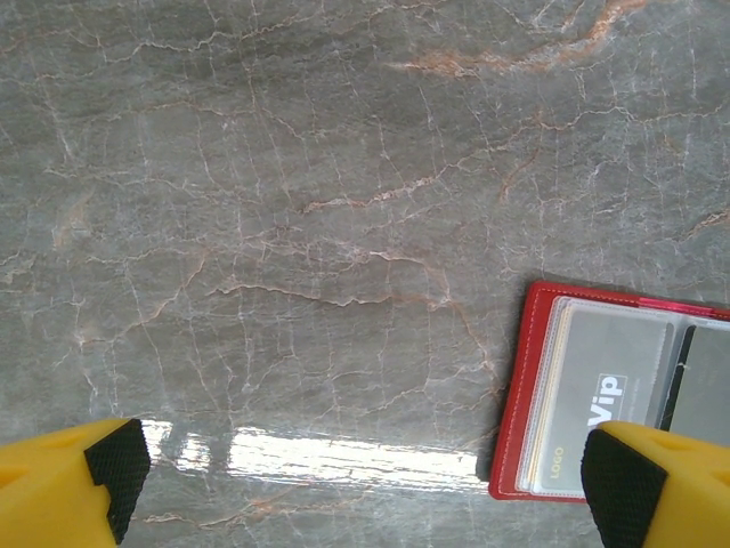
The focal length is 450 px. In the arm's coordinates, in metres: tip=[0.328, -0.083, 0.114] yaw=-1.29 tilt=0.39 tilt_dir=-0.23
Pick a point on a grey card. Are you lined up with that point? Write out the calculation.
Grey card: pixel (617, 345)
Where the gripper would land: (320, 329)
Error right in the picture ~ 0.137 m
Error up in the picture ~ -0.013 m
Picture right, in the arm's axes = (cos(yaw), sin(yaw)) = (cos(-1.29), sin(-1.29)) = (0.277, -0.961)
Picture up, in the arm's axes = (-sin(yaw), cos(yaw)) = (0.961, 0.277)
Move = error right * picture right + error up * picture up = 0.137 * (0.277, -0.961) + (-0.013) * (0.961, 0.277) = (0.025, -0.135) m
Target = tip + move = (0.328, -0.083) + (0.025, -0.135) = (0.353, -0.218) m
Distance to move = sqrt(0.025**2 + (-0.135)**2) = 0.137 m
Lined up (within 0.02 m)? 0.137 >= 0.02, so no
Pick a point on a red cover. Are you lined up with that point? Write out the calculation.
Red cover: pixel (543, 291)
Where the gripper would land: (320, 329)
Error right in the picture ~ 0.099 m
Error up in the picture ~ 0.013 m
Picture right, in the arm's axes = (cos(yaw), sin(yaw)) = (cos(-1.29), sin(-1.29)) = (0.277, -0.961)
Picture up, in the arm's axes = (-sin(yaw), cos(yaw)) = (0.961, 0.277)
Move = error right * picture right + error up * picture up = 0.099 * (0.277, -0.961) + 0.013 * (0.961, 0.277) = (0.040, -0.092) m
Target = tip + move = (0.328, -0.083) + (0.040, -0.092) = (0.368, -0.175) m
Distance to move = sqrt(0.040**2 + (-0.092)**2) = 0.100 m
Lined up (within 0.02 m)? 0.100 >= 0.02, so no
